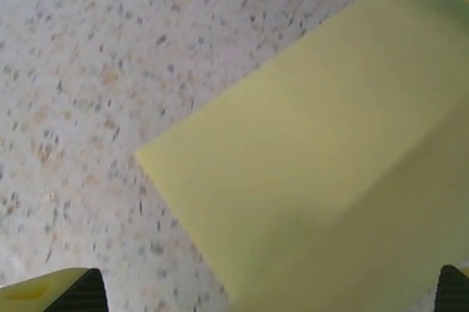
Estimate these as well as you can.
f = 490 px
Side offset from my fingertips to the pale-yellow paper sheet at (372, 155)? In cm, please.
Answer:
3.7 to the right
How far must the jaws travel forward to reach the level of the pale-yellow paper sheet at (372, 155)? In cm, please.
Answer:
8.2
